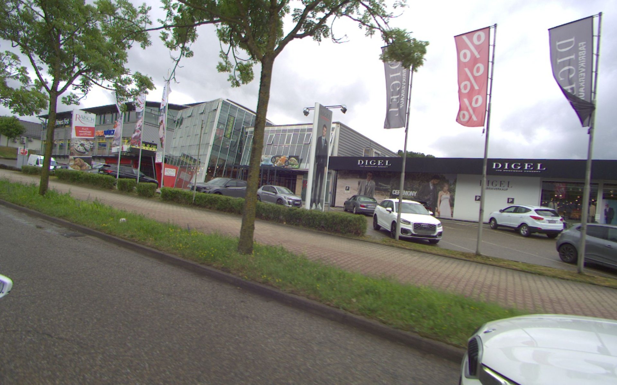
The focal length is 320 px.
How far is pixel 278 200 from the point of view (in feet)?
70.9

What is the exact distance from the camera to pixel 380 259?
8316mm

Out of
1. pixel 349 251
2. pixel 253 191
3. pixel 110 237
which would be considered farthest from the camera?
pixel 349 251

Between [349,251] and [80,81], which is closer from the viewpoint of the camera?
[349,251]

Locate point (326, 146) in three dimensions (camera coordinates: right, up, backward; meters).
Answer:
(0.74, 2.42, -14.42)

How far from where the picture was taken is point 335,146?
3117 centimetres

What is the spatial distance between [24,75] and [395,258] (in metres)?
24.1

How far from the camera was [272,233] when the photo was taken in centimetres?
1053

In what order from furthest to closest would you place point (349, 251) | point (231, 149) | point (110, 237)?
point (231, 149) > point (349, 251) > point (110, 237)

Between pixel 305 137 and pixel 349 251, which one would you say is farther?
pixel 305 137

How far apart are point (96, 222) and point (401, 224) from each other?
9.74 meters

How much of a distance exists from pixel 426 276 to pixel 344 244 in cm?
322

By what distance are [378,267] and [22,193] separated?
13580 millimetres

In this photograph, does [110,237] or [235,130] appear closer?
[110,237]

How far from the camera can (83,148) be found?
26.6 metres

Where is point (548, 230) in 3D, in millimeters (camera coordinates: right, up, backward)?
(12578, -1516, -16730)

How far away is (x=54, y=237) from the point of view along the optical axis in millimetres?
7200

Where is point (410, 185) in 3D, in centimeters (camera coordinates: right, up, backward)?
(801, 119, -2523)

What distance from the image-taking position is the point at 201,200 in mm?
15936

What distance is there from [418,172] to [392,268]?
58.0 feet

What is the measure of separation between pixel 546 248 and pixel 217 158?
1327 inches

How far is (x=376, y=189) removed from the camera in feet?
88.0

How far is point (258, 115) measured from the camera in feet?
20.8
